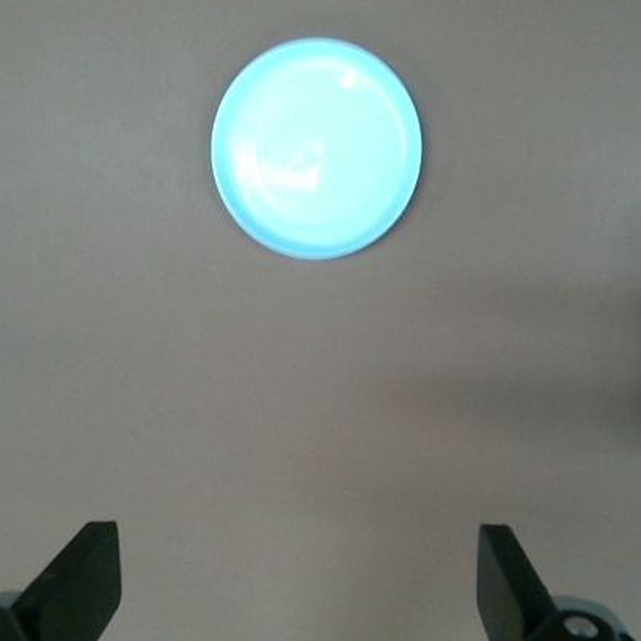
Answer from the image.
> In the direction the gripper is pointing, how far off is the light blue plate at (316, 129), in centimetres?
About 39.8 cm, forward only.
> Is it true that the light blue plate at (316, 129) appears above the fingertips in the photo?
Yes.
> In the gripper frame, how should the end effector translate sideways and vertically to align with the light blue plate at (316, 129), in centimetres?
Go 0.8 cm to the left and 20.6 cm up.
